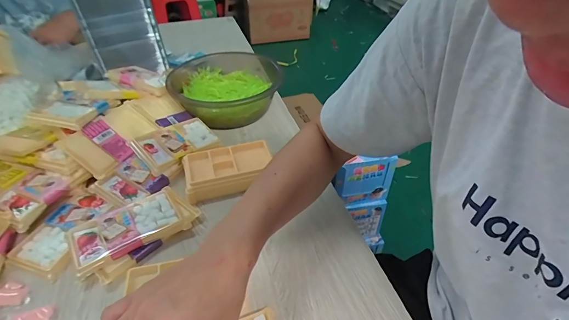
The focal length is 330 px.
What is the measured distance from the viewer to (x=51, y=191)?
452mm

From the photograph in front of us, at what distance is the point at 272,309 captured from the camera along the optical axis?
35.6 cm

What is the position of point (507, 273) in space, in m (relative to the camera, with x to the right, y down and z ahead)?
(0.157, 0.080, 0.230)

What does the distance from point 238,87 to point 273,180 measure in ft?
1.272

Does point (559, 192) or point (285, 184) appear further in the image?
point (285, 184)

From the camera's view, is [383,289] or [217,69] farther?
[217,69]

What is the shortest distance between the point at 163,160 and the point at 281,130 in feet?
0.757

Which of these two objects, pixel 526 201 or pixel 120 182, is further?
pixel 120 182

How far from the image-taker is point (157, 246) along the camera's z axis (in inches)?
16.47

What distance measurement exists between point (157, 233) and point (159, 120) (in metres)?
0.242

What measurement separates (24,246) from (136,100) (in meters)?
0.283

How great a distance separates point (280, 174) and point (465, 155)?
0.179 meters

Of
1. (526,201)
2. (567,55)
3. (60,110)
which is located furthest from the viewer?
(60,110)

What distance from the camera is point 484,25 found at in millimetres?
214

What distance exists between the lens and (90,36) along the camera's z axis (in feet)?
2.166

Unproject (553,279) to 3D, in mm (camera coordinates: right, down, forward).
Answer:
(163, 72, 198)

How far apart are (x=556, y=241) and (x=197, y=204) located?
0.410 m

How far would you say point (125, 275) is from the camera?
0.391 metres

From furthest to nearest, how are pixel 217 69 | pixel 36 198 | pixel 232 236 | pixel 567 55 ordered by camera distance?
pixel 217 69
pixel 36 198
pixel 232 236
pixel 567 55

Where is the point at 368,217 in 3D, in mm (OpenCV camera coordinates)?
(213, 146, 830)

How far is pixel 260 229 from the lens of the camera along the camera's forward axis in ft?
0.993

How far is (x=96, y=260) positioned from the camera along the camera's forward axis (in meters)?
0.387

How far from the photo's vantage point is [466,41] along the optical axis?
227 millimetres
